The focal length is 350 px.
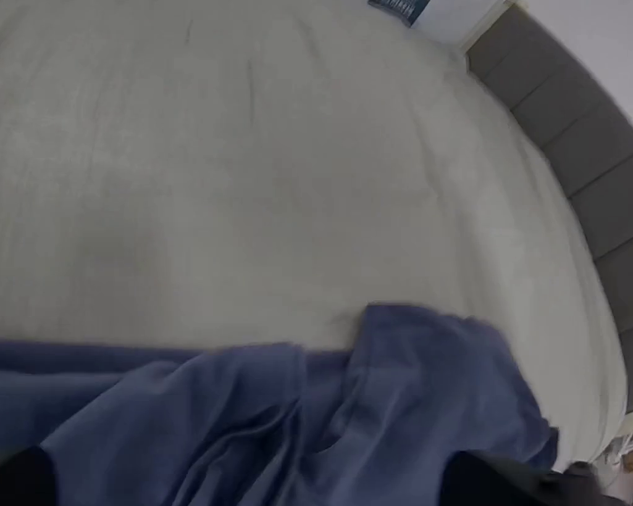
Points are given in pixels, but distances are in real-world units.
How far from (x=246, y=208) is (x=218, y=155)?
0.046 meters

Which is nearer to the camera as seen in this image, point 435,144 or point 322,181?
point 322,181

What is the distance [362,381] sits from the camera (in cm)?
21.1

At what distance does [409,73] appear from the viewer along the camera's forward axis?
0.574 m

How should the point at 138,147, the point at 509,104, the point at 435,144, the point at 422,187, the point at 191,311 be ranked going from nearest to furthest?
the point at 191,311
the point at 138,147
the point at 422,187
the point at 435,144
the point at 509,104

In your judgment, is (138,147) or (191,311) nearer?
(191,311)

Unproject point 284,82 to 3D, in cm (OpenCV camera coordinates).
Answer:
(-2.7, -17.2, 33.0)

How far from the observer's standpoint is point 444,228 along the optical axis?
0.373m

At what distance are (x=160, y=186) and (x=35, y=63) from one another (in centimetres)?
15.0

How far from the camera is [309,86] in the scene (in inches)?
13.92

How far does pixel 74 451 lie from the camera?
97 millimetres

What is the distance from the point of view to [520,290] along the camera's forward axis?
43.2 cm

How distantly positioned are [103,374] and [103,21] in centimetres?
30.4

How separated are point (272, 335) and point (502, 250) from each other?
37.5 centimetres

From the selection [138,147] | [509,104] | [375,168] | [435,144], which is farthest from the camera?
[509,104]

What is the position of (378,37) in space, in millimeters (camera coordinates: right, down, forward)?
(138, -422, 615)

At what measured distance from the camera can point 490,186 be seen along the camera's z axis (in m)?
0.515

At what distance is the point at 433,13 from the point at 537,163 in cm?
64.6

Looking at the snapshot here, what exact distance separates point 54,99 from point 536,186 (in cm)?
81.4

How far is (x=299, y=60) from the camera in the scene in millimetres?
374

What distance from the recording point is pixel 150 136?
212 mm

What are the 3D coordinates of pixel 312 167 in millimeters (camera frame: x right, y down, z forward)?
(-2, -72, 291)

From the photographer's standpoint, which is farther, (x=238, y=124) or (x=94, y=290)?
(x=238, y=124)
